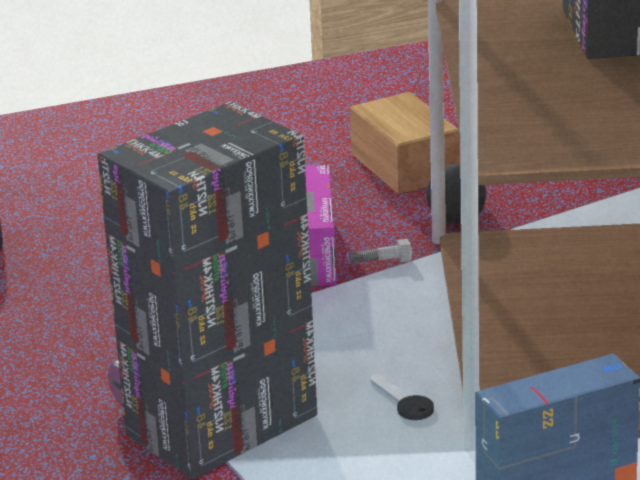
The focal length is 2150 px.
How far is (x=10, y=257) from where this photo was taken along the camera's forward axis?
4.610 ft

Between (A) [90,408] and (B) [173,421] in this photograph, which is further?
(A) [90,408]

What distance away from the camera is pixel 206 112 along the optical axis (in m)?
1.164

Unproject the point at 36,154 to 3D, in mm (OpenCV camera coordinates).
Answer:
(-203, -61, 1537)

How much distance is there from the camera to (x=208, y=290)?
112.8 cm

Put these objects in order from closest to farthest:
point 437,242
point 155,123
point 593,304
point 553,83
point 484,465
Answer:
point 484,465 → point 553,83 → point 593,304 → point 437,242 → point 155,123

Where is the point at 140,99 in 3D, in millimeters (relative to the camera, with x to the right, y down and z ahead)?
(-135, -105, 1612)

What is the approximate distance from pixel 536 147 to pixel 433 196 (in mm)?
248

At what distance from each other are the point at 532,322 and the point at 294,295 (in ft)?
0.606

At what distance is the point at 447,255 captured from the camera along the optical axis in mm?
1367

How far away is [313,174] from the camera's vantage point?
55.11 inches

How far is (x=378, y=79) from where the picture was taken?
5.334 ft

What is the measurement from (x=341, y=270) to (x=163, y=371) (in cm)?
24.5

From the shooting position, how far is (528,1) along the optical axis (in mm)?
1307

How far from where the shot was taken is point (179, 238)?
110.2 centimetres

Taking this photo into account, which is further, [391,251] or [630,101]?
[391,251]

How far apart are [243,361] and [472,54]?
0.219 meters
